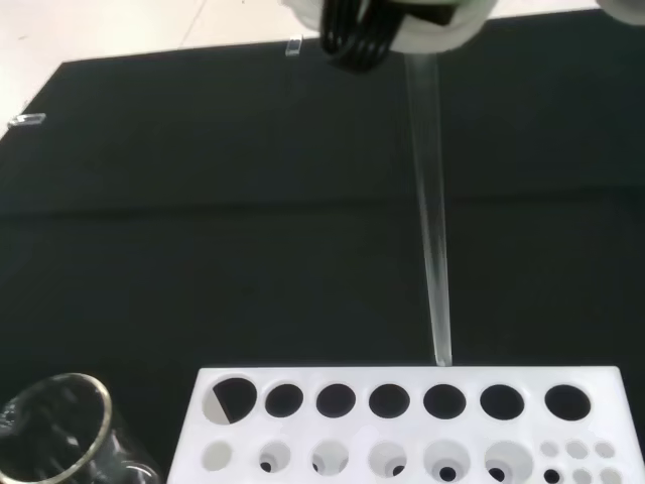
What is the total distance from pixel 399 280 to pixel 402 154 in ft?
0.56

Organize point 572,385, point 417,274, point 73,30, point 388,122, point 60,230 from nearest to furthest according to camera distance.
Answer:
point 572,385, point 417,274, point 60,230, point 388,122, point 73,30

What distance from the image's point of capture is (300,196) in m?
0.60

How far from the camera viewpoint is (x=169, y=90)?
0.79 m

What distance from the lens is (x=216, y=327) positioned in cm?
49.4

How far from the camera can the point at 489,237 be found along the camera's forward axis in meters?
0.52

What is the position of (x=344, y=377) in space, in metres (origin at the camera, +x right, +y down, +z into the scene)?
(0.010, 0.074, 0.338)

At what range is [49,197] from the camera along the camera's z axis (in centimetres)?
65.8

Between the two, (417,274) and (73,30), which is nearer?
(417,274)

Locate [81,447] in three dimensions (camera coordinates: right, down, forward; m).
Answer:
(-0.147, 0.124, 0.375)

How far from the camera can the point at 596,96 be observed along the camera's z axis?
64.4 cm

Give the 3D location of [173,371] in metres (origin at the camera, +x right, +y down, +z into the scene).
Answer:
(-0.115, 0.098, 0.469)

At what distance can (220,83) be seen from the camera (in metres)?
0.79

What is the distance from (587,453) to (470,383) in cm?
6.2

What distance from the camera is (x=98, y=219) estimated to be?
618 mm

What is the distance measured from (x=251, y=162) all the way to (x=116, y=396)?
286 mm

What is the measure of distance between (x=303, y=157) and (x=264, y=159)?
0.04 meters

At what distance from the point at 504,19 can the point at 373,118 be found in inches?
10.15

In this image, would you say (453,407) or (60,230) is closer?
(453,407)

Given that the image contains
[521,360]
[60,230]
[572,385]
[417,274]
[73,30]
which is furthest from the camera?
[73,30]

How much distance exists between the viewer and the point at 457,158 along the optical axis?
1.982 feet

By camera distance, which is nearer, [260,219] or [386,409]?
[386,409]

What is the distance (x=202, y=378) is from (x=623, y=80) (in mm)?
551
